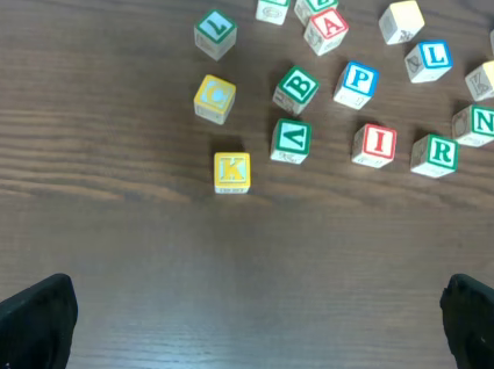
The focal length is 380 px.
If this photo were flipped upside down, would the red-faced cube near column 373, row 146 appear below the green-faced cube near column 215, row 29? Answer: no
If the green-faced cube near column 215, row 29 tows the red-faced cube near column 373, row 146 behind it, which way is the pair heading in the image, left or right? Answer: left
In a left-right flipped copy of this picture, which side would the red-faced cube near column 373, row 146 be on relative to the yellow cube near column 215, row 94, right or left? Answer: left
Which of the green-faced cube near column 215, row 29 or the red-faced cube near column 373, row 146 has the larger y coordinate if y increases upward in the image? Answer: the green-faced cube
